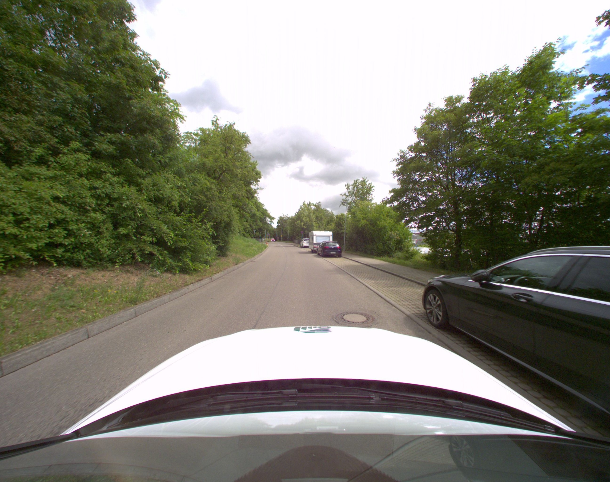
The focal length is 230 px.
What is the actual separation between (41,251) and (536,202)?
13128 millimetres

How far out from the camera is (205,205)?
9146mm

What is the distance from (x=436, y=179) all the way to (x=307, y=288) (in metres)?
7.61

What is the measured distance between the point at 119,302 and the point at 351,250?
23901 mm

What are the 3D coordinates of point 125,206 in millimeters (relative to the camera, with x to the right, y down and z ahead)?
(-5132, -928, 6369)

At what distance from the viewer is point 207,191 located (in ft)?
30.9

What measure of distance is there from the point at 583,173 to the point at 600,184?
0.81 meters

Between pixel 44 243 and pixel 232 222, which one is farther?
pixel 232 222

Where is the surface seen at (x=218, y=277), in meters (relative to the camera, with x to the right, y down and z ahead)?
(-3.75, 1.54, 9.42)

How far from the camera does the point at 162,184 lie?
23.2ft

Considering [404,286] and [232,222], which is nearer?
[404,286]

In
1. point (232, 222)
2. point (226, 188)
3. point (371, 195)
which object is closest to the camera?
point (226, 188)

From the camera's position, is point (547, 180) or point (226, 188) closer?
point (547, 180)

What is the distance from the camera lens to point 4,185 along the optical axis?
4103mm

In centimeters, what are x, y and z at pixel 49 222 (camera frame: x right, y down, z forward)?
(-518, -33, 455)

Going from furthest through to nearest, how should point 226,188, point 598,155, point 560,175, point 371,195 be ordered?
point 371,195, point 226,188, point 560,175, point 598,155

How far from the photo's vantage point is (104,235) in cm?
588

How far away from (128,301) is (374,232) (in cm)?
1798

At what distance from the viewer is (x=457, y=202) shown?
369 inches

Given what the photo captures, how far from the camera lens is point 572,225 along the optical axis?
658cm

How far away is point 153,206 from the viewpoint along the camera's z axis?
24.0ft

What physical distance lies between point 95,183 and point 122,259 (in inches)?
89.4

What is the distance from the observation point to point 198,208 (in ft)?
30.7
